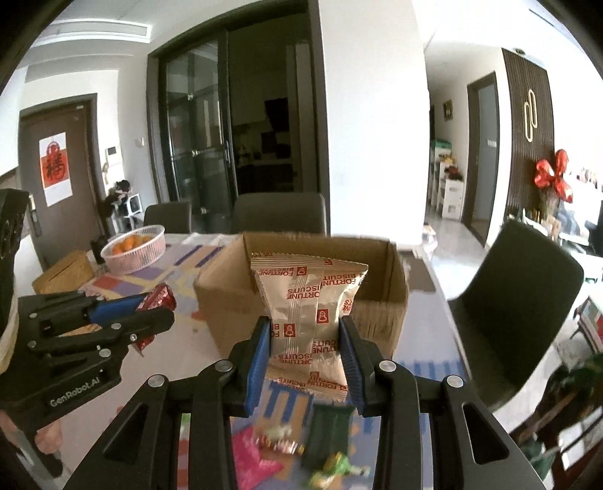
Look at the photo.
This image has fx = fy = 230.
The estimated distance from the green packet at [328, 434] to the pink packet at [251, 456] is 89 mm.
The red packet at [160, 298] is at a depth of 135 mm.
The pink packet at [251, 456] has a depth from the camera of 165 mm.
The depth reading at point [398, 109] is 1030 mm.
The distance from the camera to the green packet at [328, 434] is 204 mm.
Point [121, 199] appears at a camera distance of 1630 mm.
